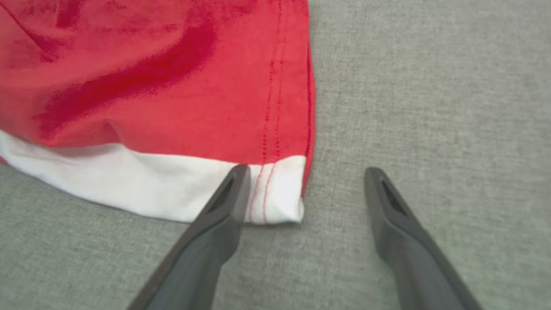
- Straight-line distance, the surface at (209, 66) to the surface at (486, 297)? In millimeters, please. Format: JSON
- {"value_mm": 148}
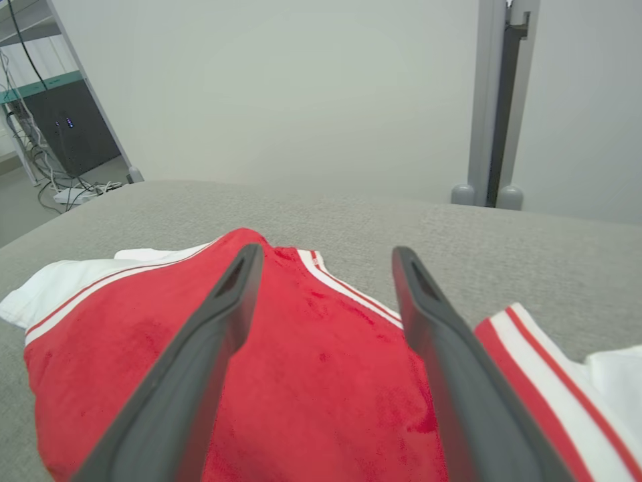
- Straight-line distance, the surface at (60, 331) to the surface at (216, 325)? In millimeters, please. Format: JSON
- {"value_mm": 171}
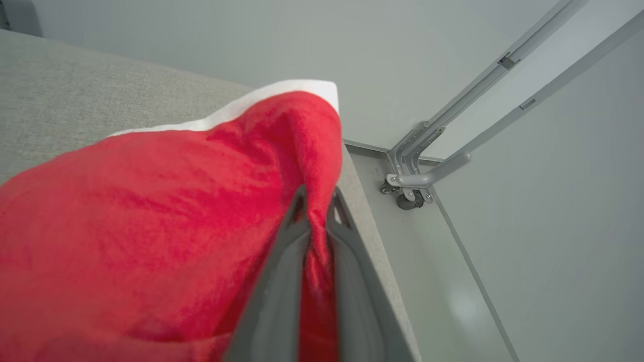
- Straight-line distance, the surface at (114, 22) to the surface at (371, 117)? In millimeters, please. Format: JSON
- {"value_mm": 627}
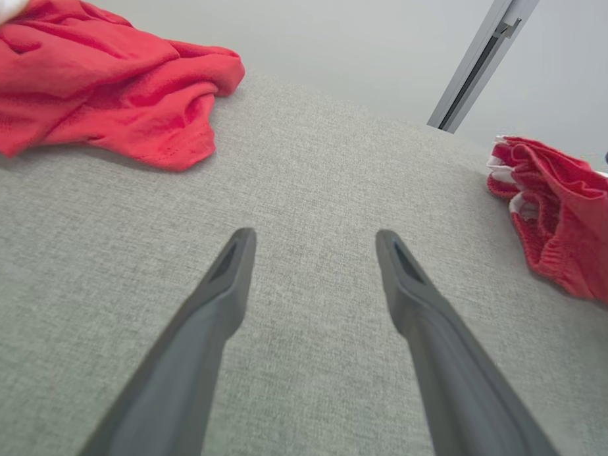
- Straight-line distance, the surface at (102, 66) to the surface at (589, 186)? In millimeters, please. Format: JSON
- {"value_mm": 303}
